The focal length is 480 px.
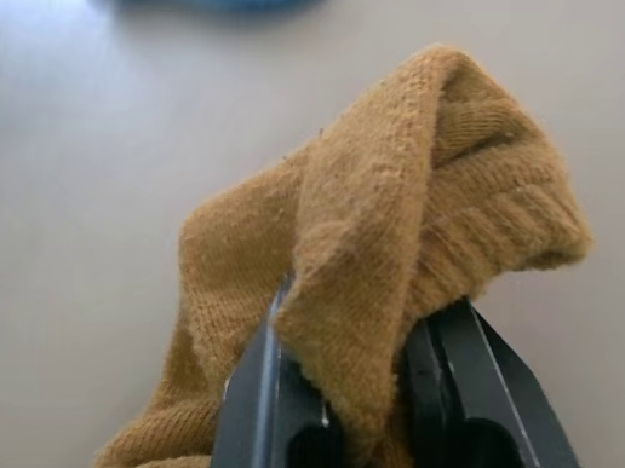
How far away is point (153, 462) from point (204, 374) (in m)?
0.017

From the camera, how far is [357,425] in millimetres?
60

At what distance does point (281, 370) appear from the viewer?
6.2 cm

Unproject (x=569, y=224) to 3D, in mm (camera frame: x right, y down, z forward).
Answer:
(39, -1, 71)

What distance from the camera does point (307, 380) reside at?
6.1 centimetres

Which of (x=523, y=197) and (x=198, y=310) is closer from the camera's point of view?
(x=523, y=197)

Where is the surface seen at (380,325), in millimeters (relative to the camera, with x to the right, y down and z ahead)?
(9, 12, 61)

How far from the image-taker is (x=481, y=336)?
0.216ft

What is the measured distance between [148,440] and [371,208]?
0.204ft

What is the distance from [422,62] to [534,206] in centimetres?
3.0

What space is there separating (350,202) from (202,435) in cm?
5.1

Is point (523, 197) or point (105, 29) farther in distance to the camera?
point (105, 29)

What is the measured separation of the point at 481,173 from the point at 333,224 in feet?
0.089

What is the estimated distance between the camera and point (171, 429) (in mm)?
87

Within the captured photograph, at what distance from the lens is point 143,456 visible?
0.286 feet

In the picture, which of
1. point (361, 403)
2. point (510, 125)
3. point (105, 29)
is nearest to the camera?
point (361, 403)

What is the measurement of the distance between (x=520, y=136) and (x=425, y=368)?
43 millimetres

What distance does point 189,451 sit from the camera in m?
0.084

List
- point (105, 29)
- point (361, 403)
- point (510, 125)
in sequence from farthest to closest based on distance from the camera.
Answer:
1. point (105, 29)
2. point (510, 125)
3. point (361, 403)

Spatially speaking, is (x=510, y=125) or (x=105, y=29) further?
(x=105, y=29)

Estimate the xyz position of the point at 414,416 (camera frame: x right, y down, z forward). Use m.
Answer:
(0.013, 0.024, 0.062)

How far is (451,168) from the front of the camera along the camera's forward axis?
0.254ft

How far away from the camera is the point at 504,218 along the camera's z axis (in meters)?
0.072
